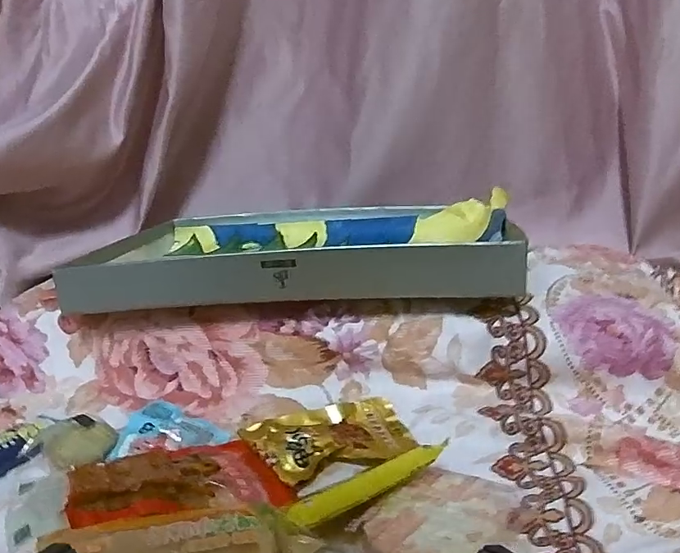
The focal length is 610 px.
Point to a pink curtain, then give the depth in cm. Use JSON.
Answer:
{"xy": [335, 39], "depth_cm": 70.1}

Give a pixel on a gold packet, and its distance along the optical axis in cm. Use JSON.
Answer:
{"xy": [327, 445], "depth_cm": 35.6}

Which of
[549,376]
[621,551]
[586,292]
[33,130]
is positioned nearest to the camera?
[621,551]

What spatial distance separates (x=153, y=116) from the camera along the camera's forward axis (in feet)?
2.15

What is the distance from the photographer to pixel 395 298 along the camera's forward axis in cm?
42.8

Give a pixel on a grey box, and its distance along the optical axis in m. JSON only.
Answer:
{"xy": [294, 281], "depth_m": 0.406}

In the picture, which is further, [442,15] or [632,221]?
[632,221]

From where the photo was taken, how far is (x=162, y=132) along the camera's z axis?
651 millimetres

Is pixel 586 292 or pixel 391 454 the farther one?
pixel 586 292

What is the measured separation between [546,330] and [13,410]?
0.41m

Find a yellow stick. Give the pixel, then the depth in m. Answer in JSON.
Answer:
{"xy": [364, 491], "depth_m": 0.288}

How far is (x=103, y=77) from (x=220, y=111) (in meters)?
0.17

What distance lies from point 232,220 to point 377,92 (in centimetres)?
22.5

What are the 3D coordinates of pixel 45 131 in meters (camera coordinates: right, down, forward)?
(-0.291, -0.160, 0.557)

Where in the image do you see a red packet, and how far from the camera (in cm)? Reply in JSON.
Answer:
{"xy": [178, 478], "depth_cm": 30.1}

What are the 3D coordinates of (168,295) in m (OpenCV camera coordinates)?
(-0.121, 0.012, 0.421)

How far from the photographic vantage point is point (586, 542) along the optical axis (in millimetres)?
268

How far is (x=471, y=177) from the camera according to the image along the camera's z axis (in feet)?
2.40

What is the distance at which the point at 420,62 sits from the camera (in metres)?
0.67

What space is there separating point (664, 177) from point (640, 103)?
0.319ft

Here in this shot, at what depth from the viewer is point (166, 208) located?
2.350 feet

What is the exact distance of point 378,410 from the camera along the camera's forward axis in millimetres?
399
